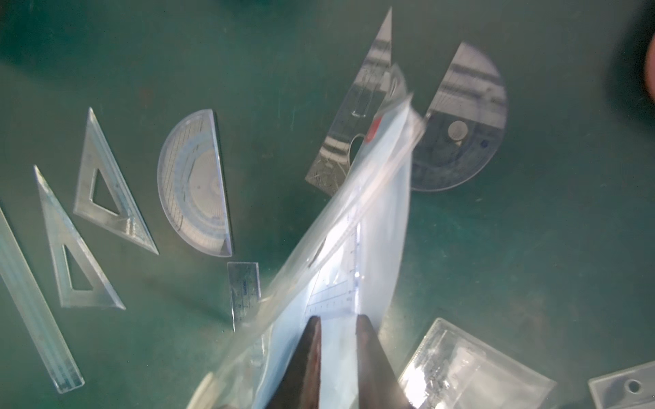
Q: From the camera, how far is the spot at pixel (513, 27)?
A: approximately 13.9 centimetres
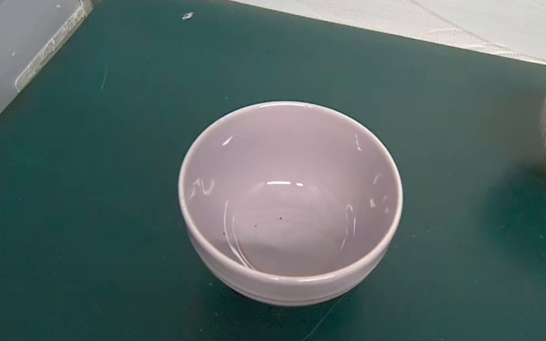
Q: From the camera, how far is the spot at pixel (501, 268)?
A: approximately 24.3 centimetres
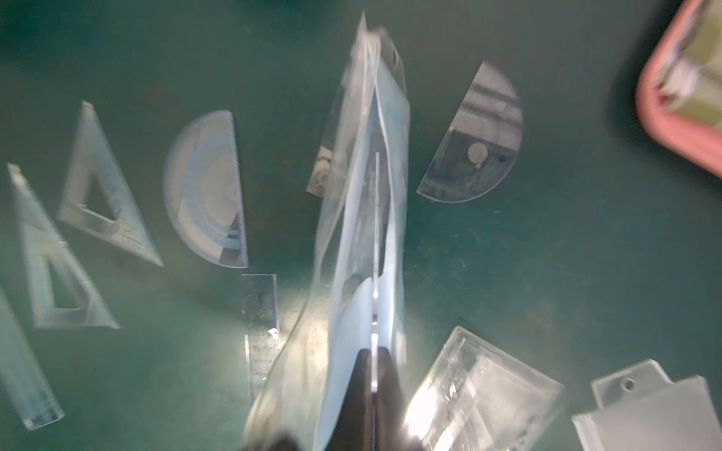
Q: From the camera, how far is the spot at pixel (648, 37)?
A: approximately 15.9 centimetres
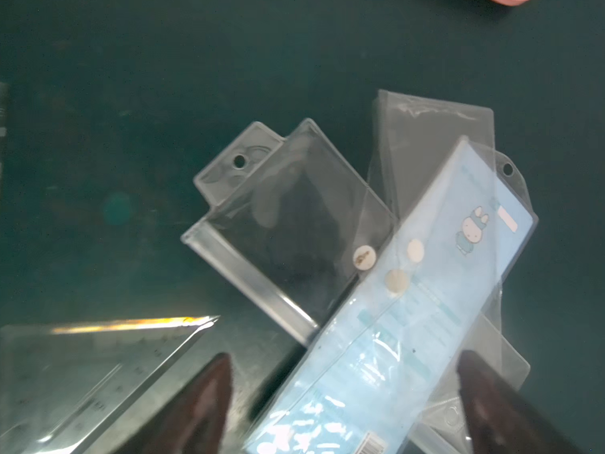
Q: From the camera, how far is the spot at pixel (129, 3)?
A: approximately 14.2 centimetres
